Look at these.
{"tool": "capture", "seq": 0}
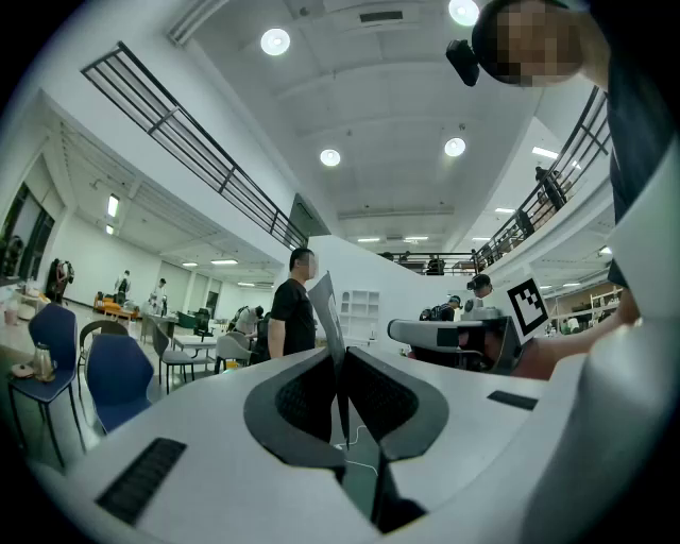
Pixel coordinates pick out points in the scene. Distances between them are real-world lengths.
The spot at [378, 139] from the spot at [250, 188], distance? Measured in 3D, the distance from the spot at [378, 139] to the spot at [250, 188] is 3.8 m.
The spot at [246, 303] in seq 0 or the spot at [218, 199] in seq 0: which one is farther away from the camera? From the camera's viewpoint, the farther of the spot at [246, 303] in seq 0 and the spot at [218, 199] in seq 0 is the spot at [246, 303] in seq 0.
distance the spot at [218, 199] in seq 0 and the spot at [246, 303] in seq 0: The estimated distance from the spot at [246, 303] in seq 0 to the spot at [218, 199] in seq 0 is 6.5 m.
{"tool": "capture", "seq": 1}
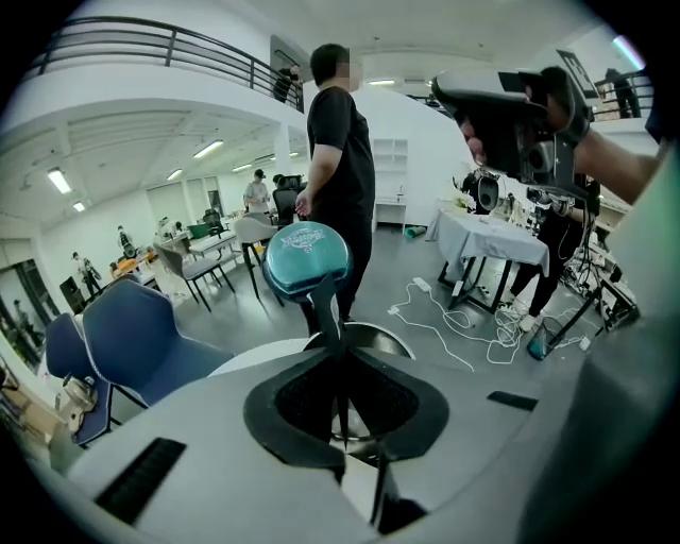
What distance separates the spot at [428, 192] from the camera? The range from the camera to the spot at [428, 192] is 3.0 m.
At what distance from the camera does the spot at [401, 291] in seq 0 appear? The spot at [401, 291] in seq 0 lies at roughly 4.0 m from the camera.
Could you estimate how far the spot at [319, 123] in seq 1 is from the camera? The range from the camera to the spot at [319, 123] in seq 1 is 0.5 m.
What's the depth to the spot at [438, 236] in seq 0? Along the camera's viewing axis, the spot at [438, 236] in seq 0 is 8.0 m out.
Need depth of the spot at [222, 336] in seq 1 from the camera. Relative to the camera, the spot at [222, 336] in seq 1 sits at a depth of 1.2 m.
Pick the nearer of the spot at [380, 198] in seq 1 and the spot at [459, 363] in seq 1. Depth-wise, of the spot at [380, 198] in seq 1 and the spot at [459, 363] in seq 1, the nearer is the spot at [459, 363] in seq 1.
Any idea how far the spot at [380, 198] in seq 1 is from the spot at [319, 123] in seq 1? The segment joining the spot at [380, 198] in seq 1 and the spot at [319, 123] in seq 1 has a length of 3.1 m.
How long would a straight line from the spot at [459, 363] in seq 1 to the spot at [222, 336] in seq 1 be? The vector from the spot at [459, 363] in seq 1 to the spot at [222, 336] in seq 1 has a length of 1.9 m.
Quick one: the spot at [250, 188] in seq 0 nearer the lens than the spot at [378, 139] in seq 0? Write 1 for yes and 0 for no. 1
